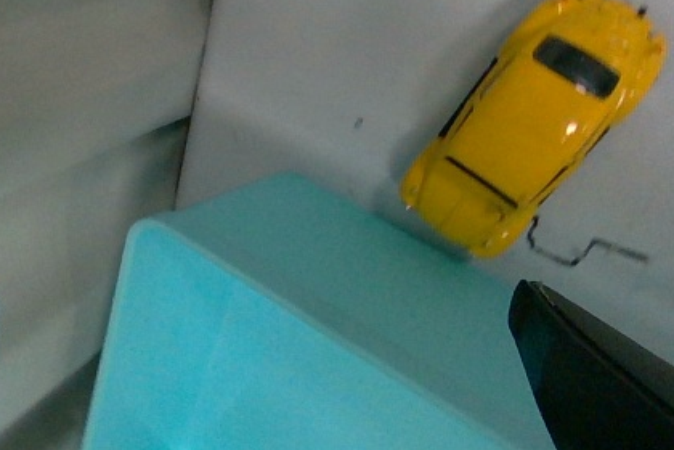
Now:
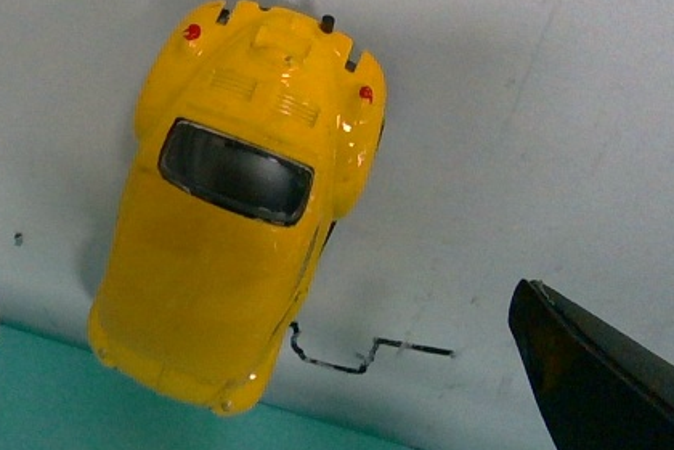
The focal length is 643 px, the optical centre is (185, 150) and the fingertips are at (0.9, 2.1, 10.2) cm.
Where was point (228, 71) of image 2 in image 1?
[583, 18]
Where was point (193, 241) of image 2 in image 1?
[539, 95]
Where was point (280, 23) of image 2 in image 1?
[616, 3]
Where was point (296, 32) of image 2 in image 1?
[623, 11]
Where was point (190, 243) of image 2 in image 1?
[537, 95]
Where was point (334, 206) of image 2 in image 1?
[616, 113]
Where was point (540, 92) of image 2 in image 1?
out of view
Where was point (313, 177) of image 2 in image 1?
[619, 81]
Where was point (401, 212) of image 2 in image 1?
[642, 149]
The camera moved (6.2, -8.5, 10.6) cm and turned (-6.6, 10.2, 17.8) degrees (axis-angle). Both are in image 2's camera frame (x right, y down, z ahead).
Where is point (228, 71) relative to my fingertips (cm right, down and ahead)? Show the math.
Same point in image 1: (583, 18)
Lens distortion: small
With the camera's turn undone = (583, 18) rotated by (6.6, -10.2, -17.8) degrees = (387, -141)
Disparity in y = -141 - 71 = -212 px
Pixels from centre = -141 - 150 = -291 px
Depth = (focal length * move down - pixels from centre * move ahead) / disparity = (643 * (-8.5) - (-291) * 10.6) / (-212) = (-5465.5 - (-3084.6)) / (-212) = -2380.9 / (-212) = 11.2 cm
Right of the camera = (x - centre x) * depth / focal length = (228 - 185) * 11.2 / 643 = 0.7 cm
Down from the camera = (y - centre y) * depth / focal length = (71 - 150) * 11.2 / 643 = -1.4 cm
From the fingertips = (right, down, depth) - fingertips = (0.7, -1.4, 11.2) - (0.9, 2.1, 10.2) = (-0.2, -3.5, 1.0) cm
Between the fingers? no
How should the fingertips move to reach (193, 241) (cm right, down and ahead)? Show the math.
Same point in image 1: (539, 95)
Lens distortion: small
With the camera's turn undone = (539, 95) rotated by (6.6, -10.2, -17.8) degrees = (368, -57)
Disparity in y = -57 - 241 = -298 px
Pixels from centre = -57 - 150 = -207 px
Depth = (focal length * move down - pixels from centre * move ahead) / disparity = (643 * (-8.5) - (-207) * 10.6) / (-298) = (-5465.5 - (-2194.2)) / (-298) = -3271.3 / (-298) = 11.0 cm
Right of the camera = (x - centre x) * depth / focal length = (193 - 185) * 11.0 / 643 = 0.1 cm
Down from the camera = (y - centre y) * depth / focal length = (241 - 150) * 11.0 / 643 = 1.6 cm
From the fingertips = (right, down, depth) - fingertips = (0.1, 1.6, 11.0) - (0.9, 2.1, 10.2) = (-0.8, -0.5, 0.8) cm
Between the fingers? maybe
